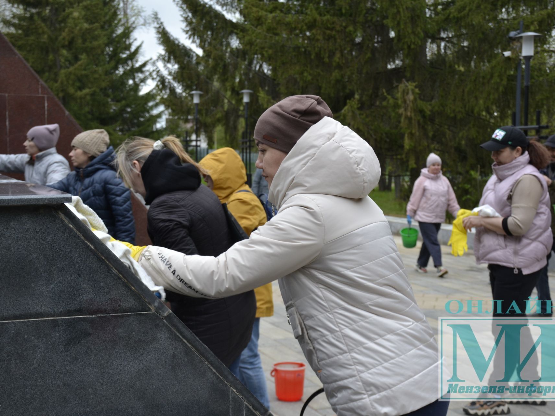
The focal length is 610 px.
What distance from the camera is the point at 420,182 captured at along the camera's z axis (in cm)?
979

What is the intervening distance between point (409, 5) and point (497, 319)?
14.3 m

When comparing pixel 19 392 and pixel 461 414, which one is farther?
pixel 461 414

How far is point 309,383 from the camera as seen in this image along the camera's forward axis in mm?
4800

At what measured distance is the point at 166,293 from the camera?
2.86 meters

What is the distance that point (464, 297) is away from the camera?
7843 mm

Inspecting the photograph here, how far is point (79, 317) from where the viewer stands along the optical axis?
1598 millimetres

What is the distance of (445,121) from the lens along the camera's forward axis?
1783cm

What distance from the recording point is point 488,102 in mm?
16871

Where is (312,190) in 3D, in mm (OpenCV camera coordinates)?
(105, -53, 1835)

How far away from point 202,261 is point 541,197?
297cm

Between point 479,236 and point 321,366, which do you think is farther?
point 479,236

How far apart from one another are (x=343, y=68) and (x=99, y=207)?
14.5 metres

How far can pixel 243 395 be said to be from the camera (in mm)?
1758

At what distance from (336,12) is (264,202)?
14.2m

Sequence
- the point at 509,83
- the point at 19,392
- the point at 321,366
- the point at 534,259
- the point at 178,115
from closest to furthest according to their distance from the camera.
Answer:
the point at 19,392 < the point at 321,366 < the point at 534,259 < the point at 509,83 < the point at 178,115

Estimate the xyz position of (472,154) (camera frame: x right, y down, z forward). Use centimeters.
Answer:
(567, -154, 1779)

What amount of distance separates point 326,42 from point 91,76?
38.9ft

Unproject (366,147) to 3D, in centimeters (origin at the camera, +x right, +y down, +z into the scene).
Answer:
(27, -19, 189)

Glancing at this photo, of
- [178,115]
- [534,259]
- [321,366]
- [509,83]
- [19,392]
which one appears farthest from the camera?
[178,115]

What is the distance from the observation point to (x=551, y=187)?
625cm

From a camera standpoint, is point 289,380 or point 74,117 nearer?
point 289,380

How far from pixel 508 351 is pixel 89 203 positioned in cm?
320
